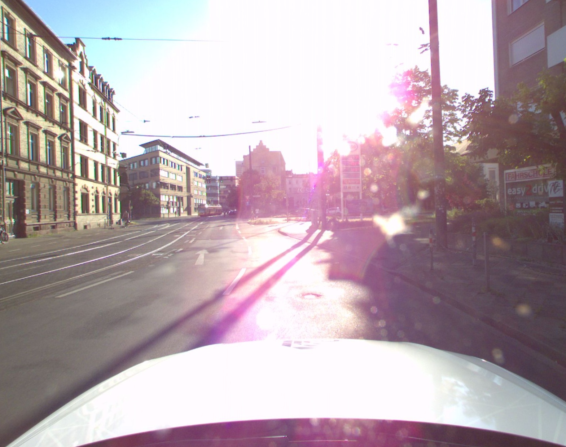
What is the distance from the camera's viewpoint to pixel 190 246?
17.3 m

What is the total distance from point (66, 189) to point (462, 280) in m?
34.3

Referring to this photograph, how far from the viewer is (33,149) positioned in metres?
26.8

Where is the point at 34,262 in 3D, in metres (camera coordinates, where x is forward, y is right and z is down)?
(13.44, -8.94, 1.36)

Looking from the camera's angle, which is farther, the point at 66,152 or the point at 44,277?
the point at 66,152

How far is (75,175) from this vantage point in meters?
33.7

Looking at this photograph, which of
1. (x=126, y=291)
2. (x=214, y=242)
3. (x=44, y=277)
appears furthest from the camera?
(x=214, y=242)

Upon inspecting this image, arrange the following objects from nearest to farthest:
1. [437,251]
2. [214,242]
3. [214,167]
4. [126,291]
[126,291], [437,251], [214,242], [214,167]

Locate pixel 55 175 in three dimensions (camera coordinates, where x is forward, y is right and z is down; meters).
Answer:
(29.75, -18.44, -3.91)

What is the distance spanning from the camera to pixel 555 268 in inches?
272

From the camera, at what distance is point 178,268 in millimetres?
10090

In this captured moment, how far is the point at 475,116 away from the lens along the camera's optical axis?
10.8 metres

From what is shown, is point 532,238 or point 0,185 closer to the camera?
point 532,238

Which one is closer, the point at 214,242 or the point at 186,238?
the point at 214,242

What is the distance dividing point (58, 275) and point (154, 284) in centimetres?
345

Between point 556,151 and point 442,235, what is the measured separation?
444cm

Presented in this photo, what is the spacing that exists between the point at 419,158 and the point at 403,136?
4.71m

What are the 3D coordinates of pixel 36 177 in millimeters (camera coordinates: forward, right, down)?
(26750, -17840, -3370)

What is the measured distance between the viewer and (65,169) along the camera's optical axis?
105ft

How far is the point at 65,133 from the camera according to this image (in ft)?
105

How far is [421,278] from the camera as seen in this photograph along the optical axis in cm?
713

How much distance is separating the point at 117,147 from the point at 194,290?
154ft

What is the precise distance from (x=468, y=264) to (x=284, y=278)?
4334 mm
